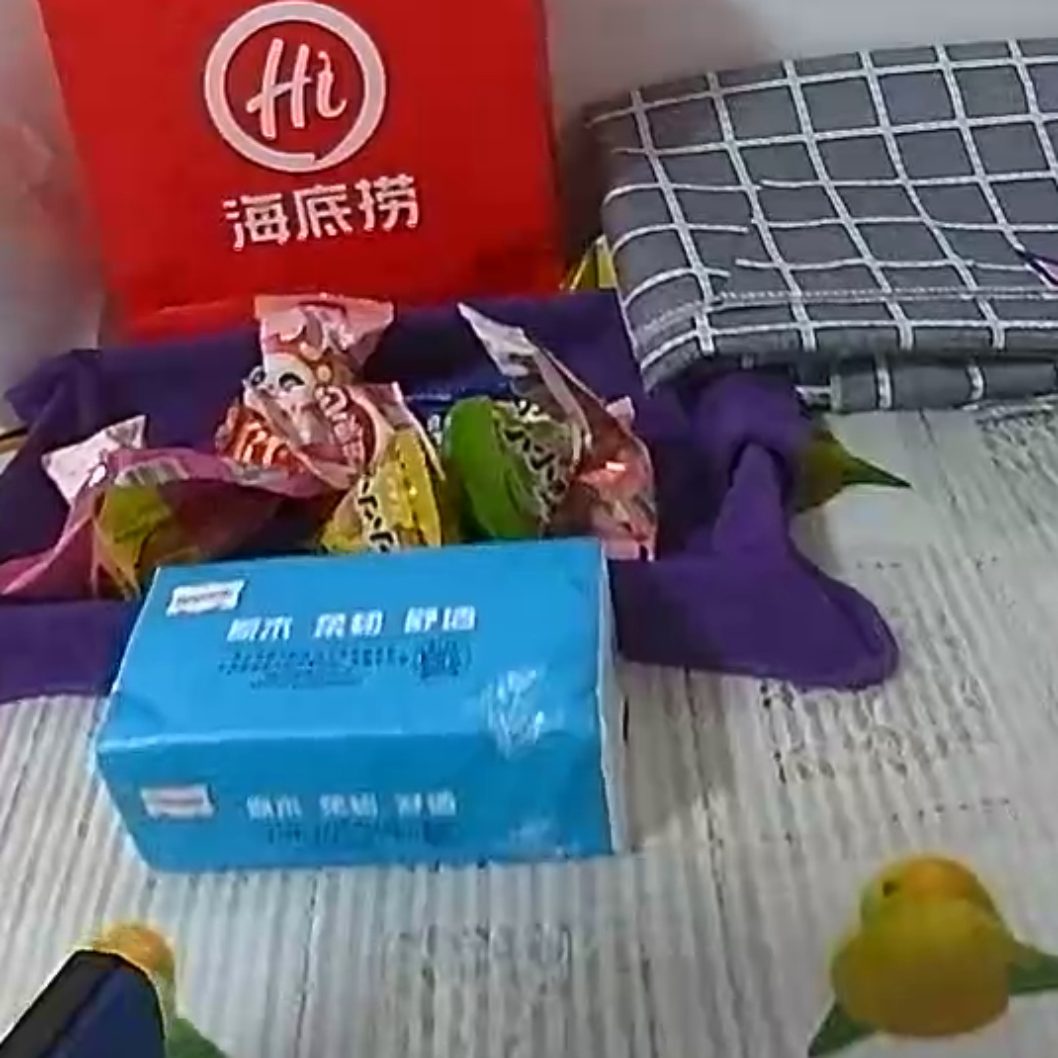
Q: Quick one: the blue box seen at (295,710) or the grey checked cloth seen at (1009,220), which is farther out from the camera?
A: The grey checked cloth.
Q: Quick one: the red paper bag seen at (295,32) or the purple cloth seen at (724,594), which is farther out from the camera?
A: The red paper bag.
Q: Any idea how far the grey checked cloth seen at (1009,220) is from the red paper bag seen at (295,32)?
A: 360mm.
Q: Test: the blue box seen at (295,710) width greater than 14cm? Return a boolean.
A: False
